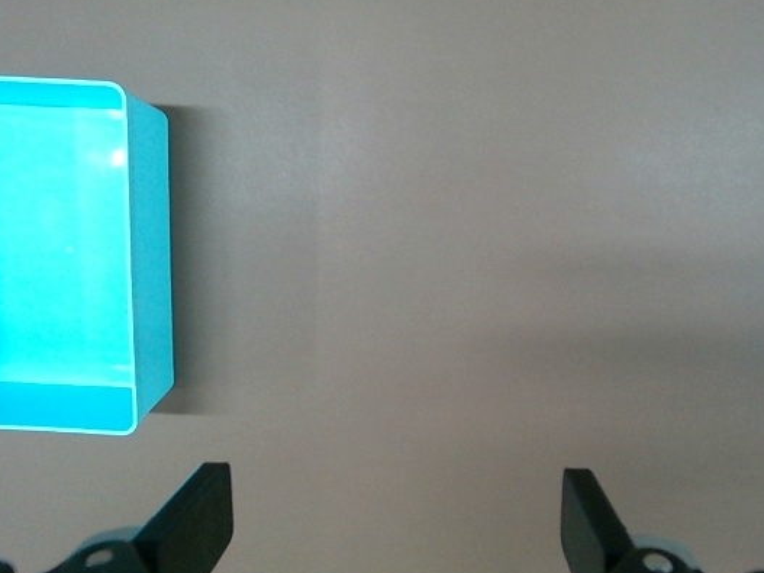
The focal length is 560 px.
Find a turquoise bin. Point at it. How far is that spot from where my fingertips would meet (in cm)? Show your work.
Where the fingertips would meet: pixel (398, 500), depth ≈ 16.4 cm
Turquoise bin: pixel (67, 157), depth ≈ 58.6 cm
Forward = object depth - fingertip depth = 58.6 - 16.4 = 42.2 cm
Right of the fingertips ≈ -37.5 cm
Down from the fingertips ≈ -19.9 cm
Distance = sqrt(forward^2 + right^2 + down^2) = sqrt(42.2^2 + (-37.5)^2 + (-19.9)^2) = 59.9 cm
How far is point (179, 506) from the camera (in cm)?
12.4
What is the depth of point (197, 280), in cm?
60.6
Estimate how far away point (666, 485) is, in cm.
64.3
